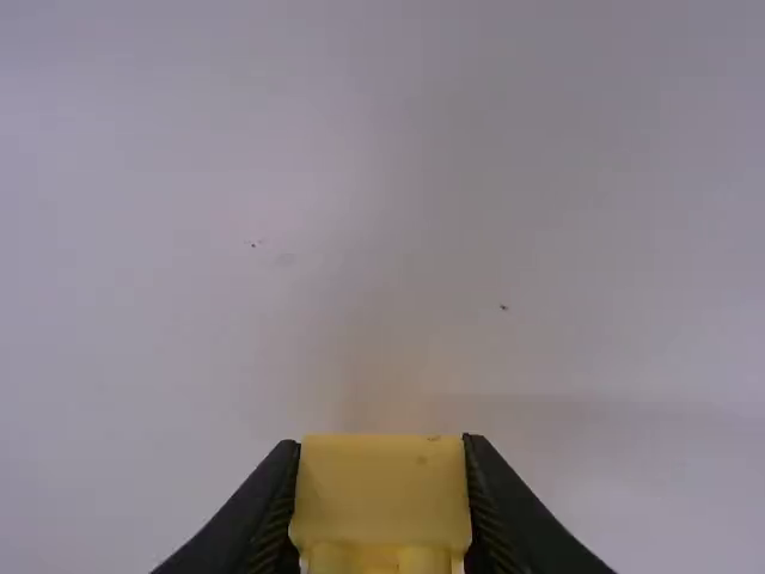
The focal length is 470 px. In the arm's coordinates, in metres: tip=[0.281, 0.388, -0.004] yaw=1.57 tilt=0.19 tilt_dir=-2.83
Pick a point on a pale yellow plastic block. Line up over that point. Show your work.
Pale yellow plastic block: at (380, 492)
Going straight down, the gripper lands at: (387, 464)
Offset right in the picture: about -0.001 m
Offset up in the picture: about 0.002 m
Picture right, in the arm's axes = (cos(yaw), sin(yaw)) = (cos(1.57), sin(1.57)) = (0.001, 1.000)
Picture up, in the arm's axes = (-sin(yaw), cos(yaw)) = (-1.000, 0.001)
Move = offset right * picture right + offset up * picture up = -0.001 * (0.001, 1.000) + 0.002 * (-1.000, 0.001) = (-0.002, -0.001) m
Target = tip + move = (0.281, 0.388) + (-0.002, -0.001) = (0.279, 0.387) m
Length of the move = sqrt((-0.002)^2 + (-0.001)^2) = 0.002 m
Lined up already (within 0.02 m)? 0.002 < 0.02, so yes
